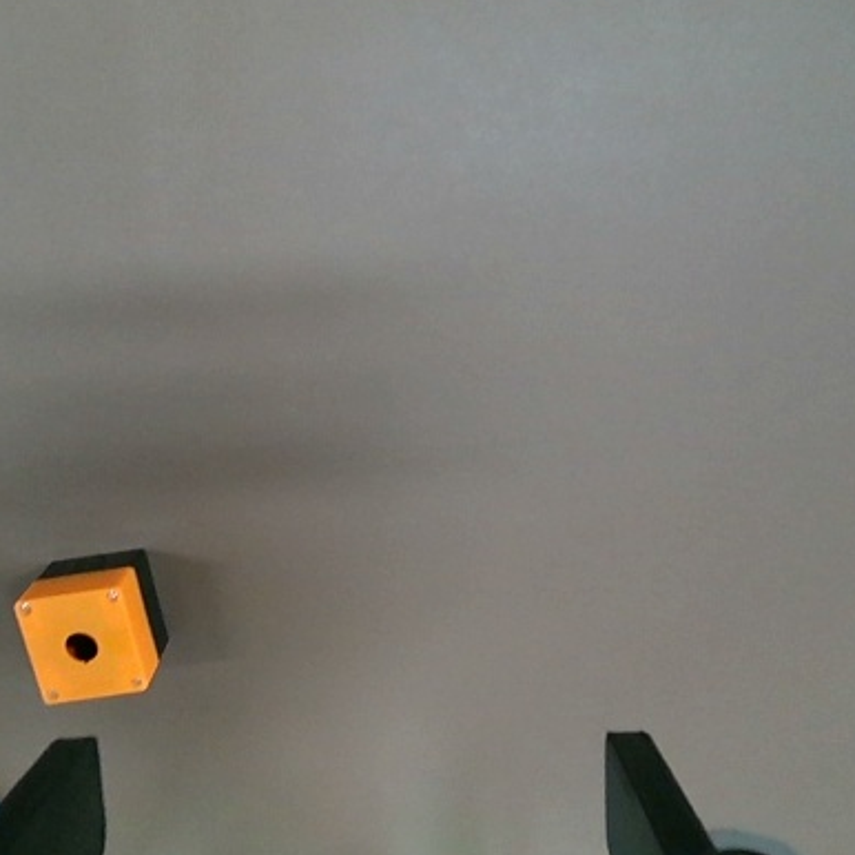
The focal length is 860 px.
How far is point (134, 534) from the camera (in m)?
0.610
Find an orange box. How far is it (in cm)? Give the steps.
Position in the image: (87, 619)
Opposite edges: (82, 559), (102, 697)
Size in the image = √((102 − 82)² + (697 − 559)²) = 139 px
True size ≈ 9.6 cm
Depth = focal length × true size ÷ size in the image = 860 × 9.6 ÷ 139 = 59.4 cm
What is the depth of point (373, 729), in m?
0.661
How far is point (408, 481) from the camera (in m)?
0.603
